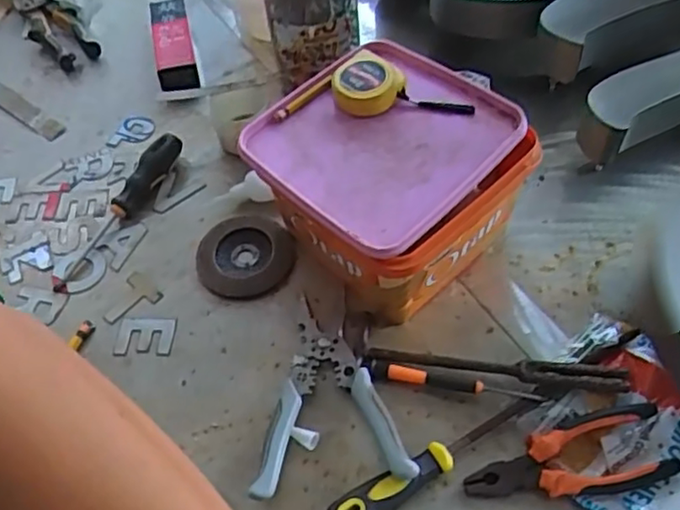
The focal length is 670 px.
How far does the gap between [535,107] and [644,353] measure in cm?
34.5

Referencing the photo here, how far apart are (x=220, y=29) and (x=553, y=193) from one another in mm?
511

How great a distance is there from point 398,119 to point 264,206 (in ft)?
0.60

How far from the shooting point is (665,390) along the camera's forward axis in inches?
21.00

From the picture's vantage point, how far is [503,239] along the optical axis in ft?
2.12

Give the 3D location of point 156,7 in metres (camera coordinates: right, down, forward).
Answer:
(-0.239, -0.324, 0.870)

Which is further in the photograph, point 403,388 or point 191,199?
point 191,199

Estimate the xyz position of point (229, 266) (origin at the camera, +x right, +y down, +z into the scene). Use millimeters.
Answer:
(-110, 11, 664)

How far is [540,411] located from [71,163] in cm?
55.7

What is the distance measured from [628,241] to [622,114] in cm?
12.3

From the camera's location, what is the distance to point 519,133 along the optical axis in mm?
551

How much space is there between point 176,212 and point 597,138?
0.44 m

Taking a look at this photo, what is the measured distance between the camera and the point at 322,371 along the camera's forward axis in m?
0.58

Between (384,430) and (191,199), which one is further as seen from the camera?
(191,199)

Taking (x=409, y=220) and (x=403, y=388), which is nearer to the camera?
(x=409, y=220)

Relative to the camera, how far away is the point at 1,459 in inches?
8.20

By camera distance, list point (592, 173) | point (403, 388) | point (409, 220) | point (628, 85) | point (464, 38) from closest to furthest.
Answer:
1. point (409, 220)
2. point (403, 388)
3. point (628, 85)
4. point (592, 173)
5. point (464, 38)

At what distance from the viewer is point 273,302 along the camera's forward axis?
63.6 cm

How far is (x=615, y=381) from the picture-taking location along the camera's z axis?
53.8 centimetres

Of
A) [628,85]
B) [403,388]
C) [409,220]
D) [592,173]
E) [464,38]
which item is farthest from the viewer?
[464,38]

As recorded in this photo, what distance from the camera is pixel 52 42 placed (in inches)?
33.95

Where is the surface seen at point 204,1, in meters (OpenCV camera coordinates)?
(-0.197, -0.367, 0.963)

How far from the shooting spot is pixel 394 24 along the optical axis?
987mm
